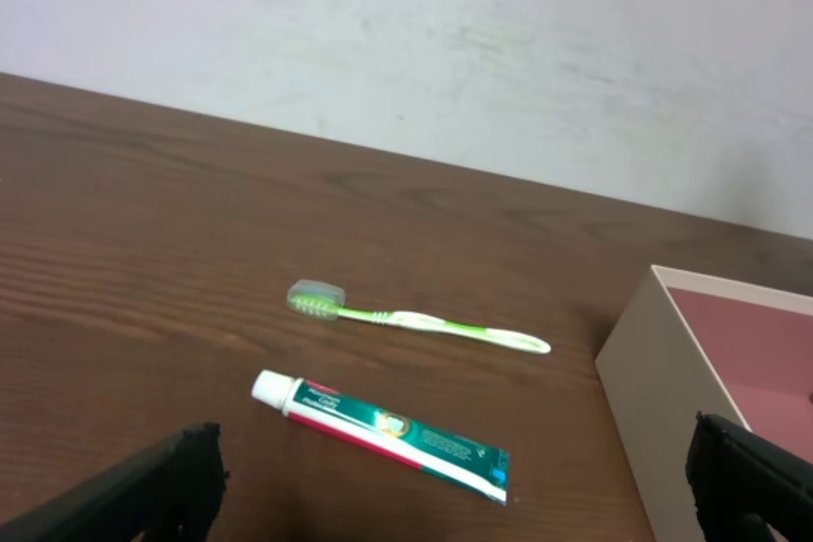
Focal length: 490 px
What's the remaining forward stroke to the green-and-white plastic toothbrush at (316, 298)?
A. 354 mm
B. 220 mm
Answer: B. 220 mm
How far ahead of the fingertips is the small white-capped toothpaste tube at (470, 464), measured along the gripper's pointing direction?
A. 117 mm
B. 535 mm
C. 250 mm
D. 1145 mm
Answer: A. 117 mm
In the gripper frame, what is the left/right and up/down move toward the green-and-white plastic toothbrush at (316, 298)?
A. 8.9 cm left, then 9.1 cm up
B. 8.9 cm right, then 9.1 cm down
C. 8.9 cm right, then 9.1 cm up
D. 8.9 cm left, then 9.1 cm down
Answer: D. 8.9 cm left, then 9.1 cm down
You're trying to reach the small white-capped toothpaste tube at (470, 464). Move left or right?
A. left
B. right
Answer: B. right
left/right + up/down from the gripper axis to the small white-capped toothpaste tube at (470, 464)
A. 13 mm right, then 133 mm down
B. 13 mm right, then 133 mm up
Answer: A. 13 mm right, then 133 mm down
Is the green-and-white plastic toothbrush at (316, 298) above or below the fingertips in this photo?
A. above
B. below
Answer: A. above
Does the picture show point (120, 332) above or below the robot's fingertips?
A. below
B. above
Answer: B. above
